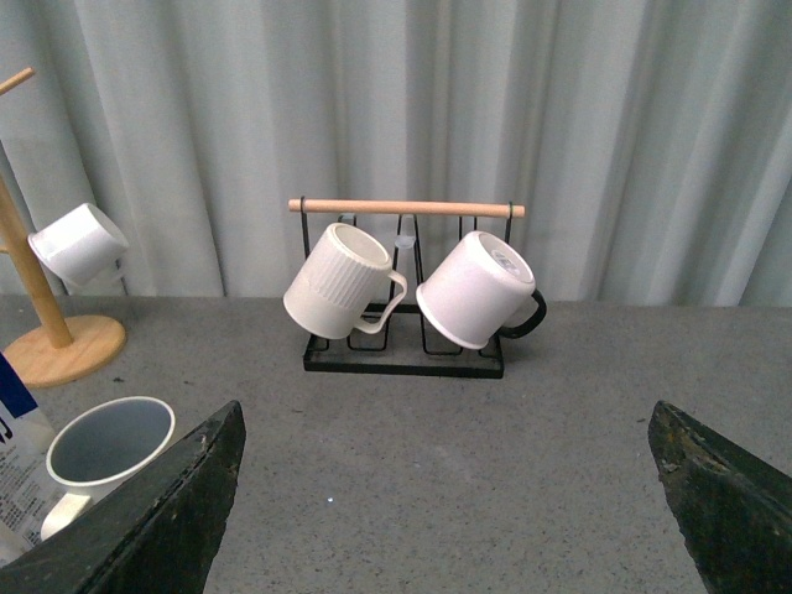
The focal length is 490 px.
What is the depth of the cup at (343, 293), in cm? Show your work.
True span ~ 11.6 cm
Edge pixels: (316, 335), (378, 242)
Apparent span = sqrt((378 - 316)**2 + (335 - 242)**2) = 112 px
Distance = focal length * true span / apparent span = 490 * 11.6 / 112 = 50.8 cm
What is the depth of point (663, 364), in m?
0.573
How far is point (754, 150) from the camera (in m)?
0.604
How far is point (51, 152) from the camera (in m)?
0.587
